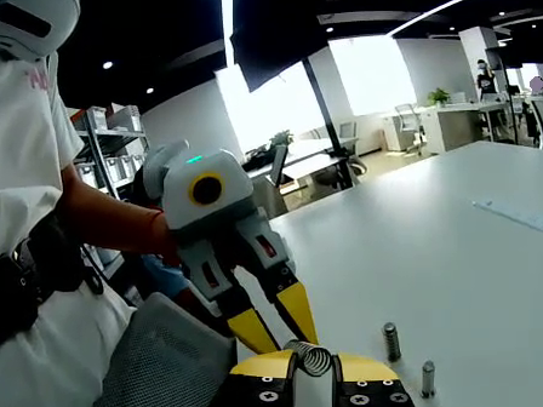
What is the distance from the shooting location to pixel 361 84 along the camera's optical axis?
425.3 centimetres

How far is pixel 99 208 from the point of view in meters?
0.282

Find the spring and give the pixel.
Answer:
(314,355)

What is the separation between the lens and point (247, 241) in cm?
20.3

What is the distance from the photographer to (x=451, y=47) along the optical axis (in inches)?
154.07

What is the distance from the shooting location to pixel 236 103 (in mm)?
4172

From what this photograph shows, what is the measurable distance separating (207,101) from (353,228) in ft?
13.941

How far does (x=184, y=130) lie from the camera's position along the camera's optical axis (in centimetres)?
425.1

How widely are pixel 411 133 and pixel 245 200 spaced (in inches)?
188.98

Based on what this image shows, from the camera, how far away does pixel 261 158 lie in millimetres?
2774

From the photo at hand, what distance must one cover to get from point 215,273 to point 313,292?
275 millimetres

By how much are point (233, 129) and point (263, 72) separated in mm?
3347

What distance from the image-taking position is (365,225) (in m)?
0.568

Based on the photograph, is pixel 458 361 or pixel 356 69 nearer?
pixel 458 361

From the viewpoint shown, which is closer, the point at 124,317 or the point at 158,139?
the point at 124,317

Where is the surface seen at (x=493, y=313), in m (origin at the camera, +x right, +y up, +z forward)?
(0.272, -0.130, 0.207)

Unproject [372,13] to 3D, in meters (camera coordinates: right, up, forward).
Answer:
(1.627, 3.492, 3.437)

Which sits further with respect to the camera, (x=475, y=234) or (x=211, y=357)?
(x=475, y=234)
